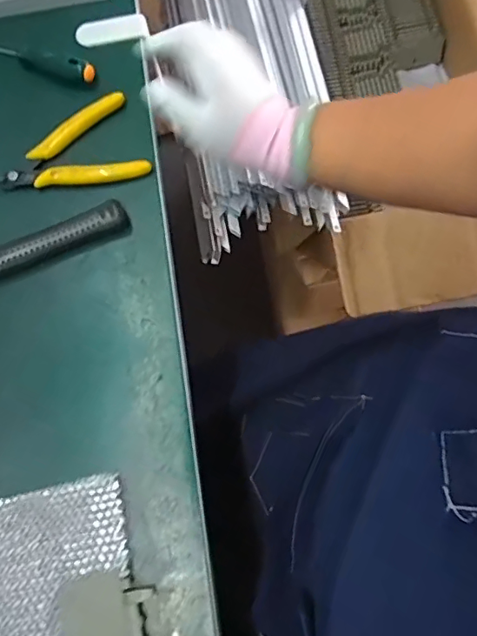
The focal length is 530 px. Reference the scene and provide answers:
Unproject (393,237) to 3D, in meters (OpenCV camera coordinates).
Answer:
(0.178, -0.094, 0.597)

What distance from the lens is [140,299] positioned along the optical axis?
39.6 centimetres

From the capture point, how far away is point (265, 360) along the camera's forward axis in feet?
1.74

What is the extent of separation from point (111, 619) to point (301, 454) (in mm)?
182

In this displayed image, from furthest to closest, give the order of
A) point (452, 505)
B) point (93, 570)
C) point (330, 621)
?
point (93, 570), point (330, 621), point (452, 505)

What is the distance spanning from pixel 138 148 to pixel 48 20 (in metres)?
0.15

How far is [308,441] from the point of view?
433 millimetres

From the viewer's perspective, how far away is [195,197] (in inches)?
23.81

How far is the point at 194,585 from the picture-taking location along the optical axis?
337 millimetres

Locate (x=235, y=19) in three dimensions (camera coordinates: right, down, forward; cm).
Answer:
(-0.4, -36.4, 62.5)

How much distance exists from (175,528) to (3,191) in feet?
0.94

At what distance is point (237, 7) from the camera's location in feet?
2.06

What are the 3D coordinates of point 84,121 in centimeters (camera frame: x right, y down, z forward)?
(-12.9, -16.5, 43.7)

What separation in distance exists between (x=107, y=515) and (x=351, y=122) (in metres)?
0.31

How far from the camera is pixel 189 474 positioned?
1.174ft

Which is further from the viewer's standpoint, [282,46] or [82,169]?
[282,46]

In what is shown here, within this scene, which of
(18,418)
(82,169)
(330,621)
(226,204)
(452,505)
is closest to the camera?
(452,505)

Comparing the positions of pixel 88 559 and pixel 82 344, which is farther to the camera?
pixel 82 344

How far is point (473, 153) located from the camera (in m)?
0.33

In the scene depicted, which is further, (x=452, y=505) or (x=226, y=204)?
(x=226, y=204)

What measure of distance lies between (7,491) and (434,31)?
2.680ft

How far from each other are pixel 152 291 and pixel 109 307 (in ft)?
0.11

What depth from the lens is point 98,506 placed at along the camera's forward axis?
348 mm
